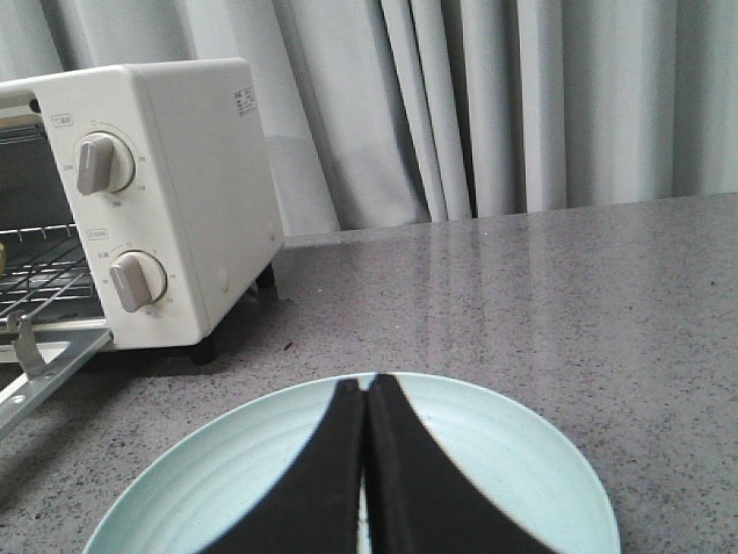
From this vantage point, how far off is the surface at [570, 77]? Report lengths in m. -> ~0.644 m.
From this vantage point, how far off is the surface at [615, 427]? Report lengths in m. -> ~0.287 m.
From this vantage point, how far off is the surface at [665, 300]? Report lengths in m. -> ~0.407 m.
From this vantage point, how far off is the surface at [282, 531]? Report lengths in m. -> ~0.065 m.
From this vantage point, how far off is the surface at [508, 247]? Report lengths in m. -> ~0.556 m.
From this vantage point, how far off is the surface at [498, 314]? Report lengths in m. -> ~0.425 m.
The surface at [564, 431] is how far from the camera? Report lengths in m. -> ~0.290 m.
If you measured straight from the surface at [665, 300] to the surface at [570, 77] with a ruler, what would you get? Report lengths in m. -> ~0.340 m.
